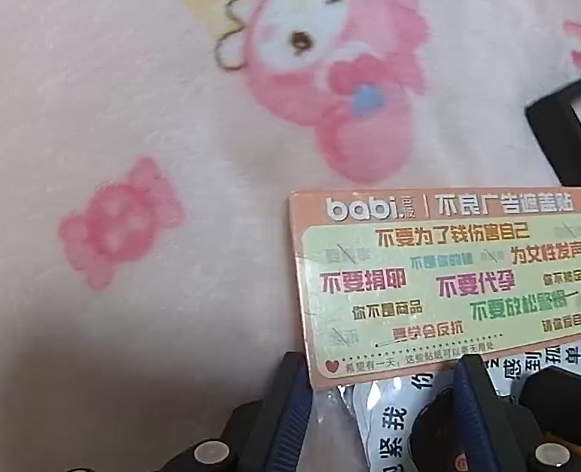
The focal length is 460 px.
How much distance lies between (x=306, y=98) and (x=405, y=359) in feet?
0.25

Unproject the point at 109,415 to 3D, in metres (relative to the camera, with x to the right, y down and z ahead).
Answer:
(-0.043, 0.040, 0.096)

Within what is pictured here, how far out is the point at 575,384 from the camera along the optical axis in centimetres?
10.1

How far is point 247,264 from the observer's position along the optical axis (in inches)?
4.48

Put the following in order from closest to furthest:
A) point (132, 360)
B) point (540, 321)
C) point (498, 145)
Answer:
point (132, 360)
point (540, 321)
point (498, 145)

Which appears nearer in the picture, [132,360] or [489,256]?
[132,360]

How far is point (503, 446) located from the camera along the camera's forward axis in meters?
0.07

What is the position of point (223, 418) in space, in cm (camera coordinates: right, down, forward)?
(-1.7, 4.3, 10.4)

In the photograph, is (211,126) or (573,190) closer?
(211,126)

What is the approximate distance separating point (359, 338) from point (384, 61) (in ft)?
0.28

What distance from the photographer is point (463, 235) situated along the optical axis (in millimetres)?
124

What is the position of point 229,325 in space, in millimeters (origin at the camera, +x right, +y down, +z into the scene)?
(-15, 21, 109)

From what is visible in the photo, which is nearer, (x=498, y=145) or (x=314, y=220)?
(x=314, y=220)

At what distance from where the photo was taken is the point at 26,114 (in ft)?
0.32

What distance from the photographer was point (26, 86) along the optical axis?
0.323 feet

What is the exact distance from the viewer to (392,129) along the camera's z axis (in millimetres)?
131

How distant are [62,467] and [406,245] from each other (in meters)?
0.10

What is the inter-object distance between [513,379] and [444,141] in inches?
2.99

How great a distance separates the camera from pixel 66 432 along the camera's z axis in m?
0.09

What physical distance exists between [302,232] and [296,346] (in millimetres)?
29

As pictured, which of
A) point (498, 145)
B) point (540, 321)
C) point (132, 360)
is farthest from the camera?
point (498, 145)

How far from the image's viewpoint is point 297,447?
0.10 meters

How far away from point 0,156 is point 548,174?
17.4cm
